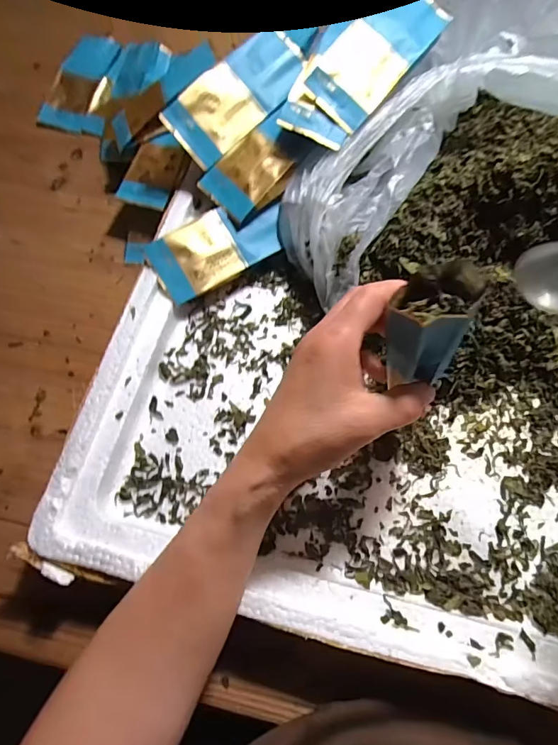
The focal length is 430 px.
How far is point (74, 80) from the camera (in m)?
0.498
